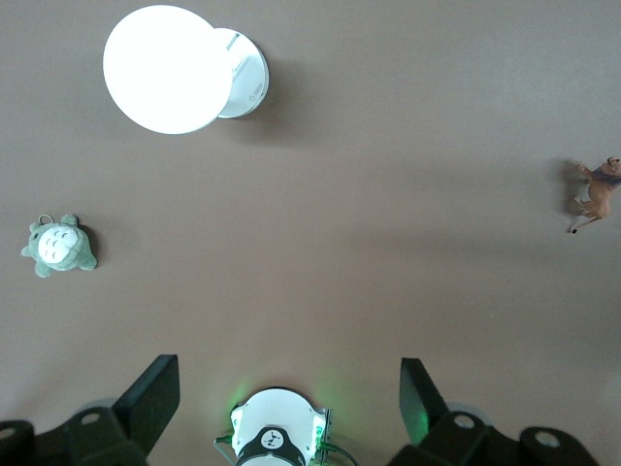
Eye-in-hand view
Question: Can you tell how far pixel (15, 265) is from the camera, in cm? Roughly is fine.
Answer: The depth is 67 cm.

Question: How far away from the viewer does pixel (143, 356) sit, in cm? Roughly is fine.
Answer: Roughly 72 cm.

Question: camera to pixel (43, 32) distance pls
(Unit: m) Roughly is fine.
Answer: Roughly 0.54 m.

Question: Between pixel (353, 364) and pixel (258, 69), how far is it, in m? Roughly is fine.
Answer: My estimate is 0.54 m.

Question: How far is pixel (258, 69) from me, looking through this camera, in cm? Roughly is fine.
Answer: Estimated at 52 cm.

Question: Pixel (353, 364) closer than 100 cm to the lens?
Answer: Yes.

